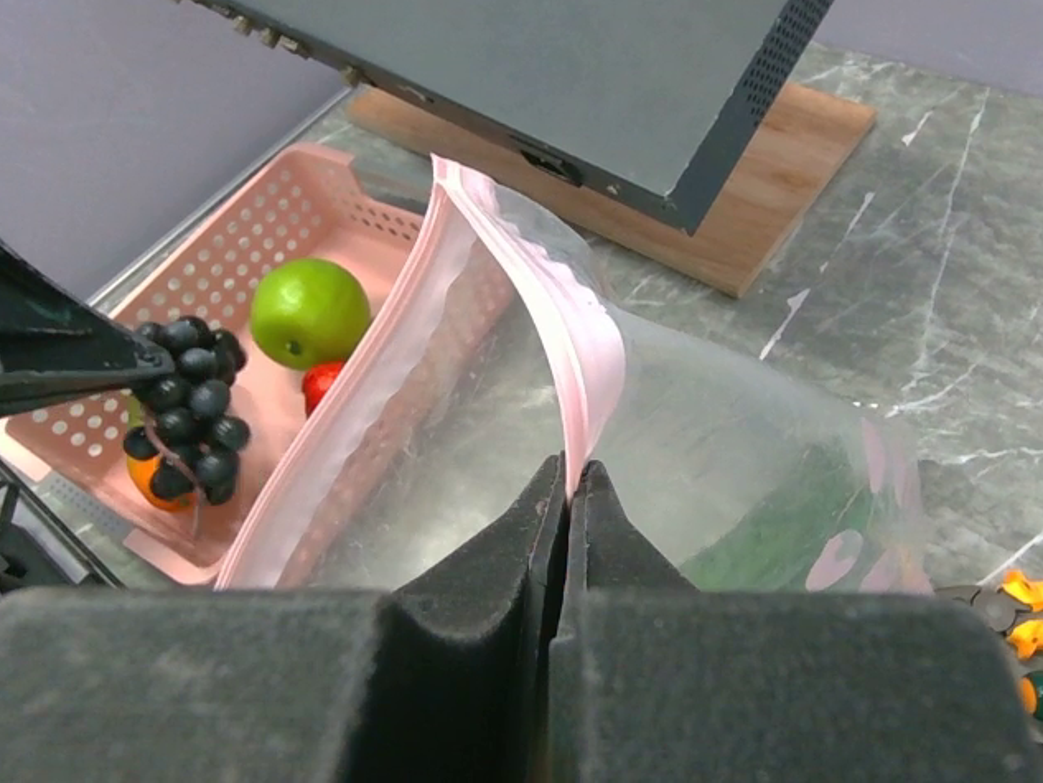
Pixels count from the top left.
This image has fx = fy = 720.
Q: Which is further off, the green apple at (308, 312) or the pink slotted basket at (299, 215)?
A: The pink slotted basket
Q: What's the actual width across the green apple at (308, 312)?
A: About 0.077 m
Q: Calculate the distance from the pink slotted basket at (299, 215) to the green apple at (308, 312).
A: About 0.141 m
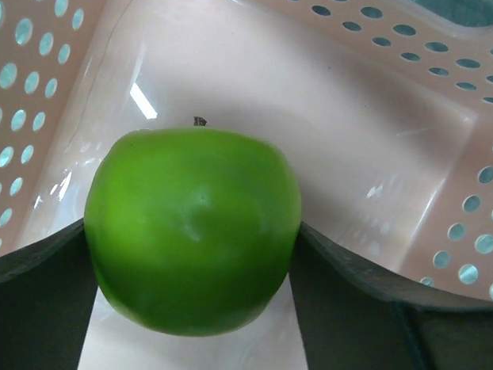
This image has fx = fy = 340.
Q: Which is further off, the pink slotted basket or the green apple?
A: The pink slotted basket
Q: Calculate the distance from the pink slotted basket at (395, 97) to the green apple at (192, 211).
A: About 0.129 m
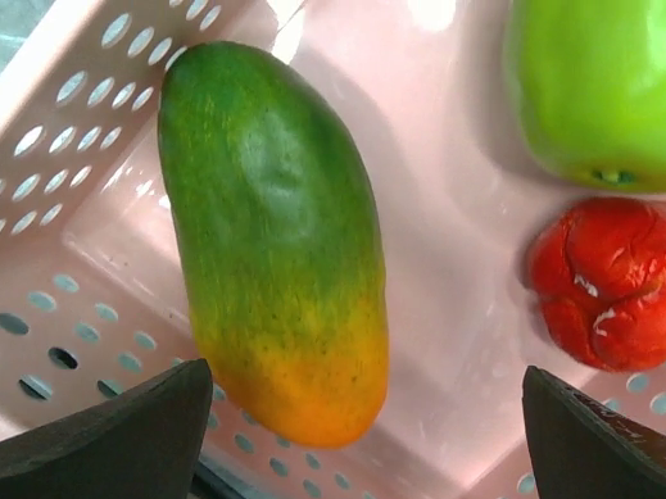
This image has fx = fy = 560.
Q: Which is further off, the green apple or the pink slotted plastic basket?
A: The pink slotted plastic basket
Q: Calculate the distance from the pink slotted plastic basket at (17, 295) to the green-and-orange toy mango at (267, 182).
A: About 0.084 m
